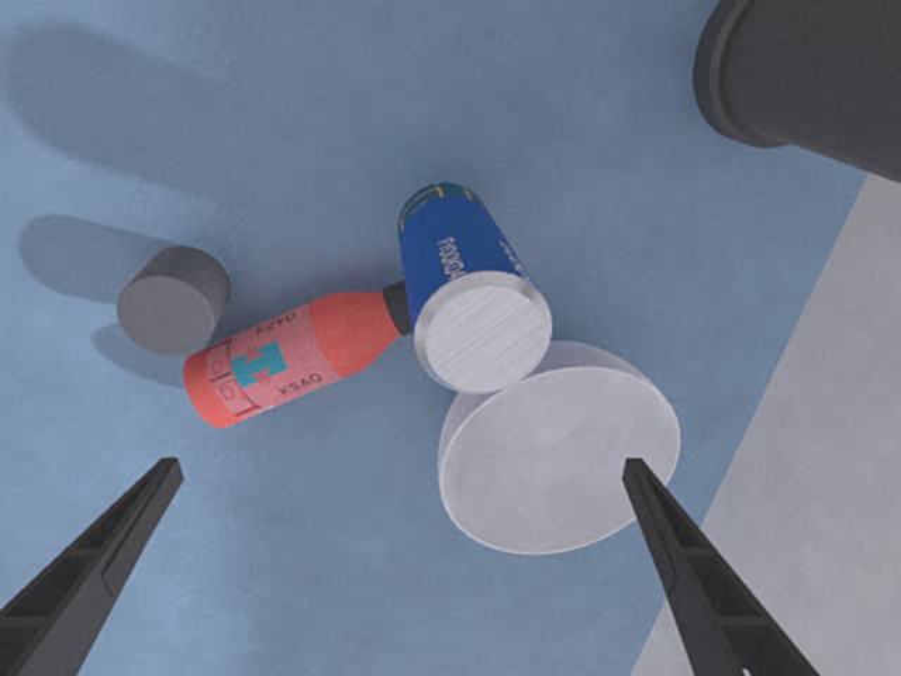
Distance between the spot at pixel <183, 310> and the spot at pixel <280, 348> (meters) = 0.051
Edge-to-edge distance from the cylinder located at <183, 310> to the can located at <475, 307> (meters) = 0.101
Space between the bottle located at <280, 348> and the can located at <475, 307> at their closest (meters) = 0.008
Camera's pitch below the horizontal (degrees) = 59
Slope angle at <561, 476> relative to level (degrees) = 60
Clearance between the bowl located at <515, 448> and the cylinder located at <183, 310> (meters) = 0.138
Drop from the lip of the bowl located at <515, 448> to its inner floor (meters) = 0.069
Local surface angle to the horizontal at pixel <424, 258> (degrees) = 90
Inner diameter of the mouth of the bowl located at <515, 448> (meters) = 0.143
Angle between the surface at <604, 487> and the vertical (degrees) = 17
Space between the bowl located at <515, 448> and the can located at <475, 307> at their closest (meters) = 0.043
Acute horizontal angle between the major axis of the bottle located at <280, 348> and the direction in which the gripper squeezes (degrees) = 22
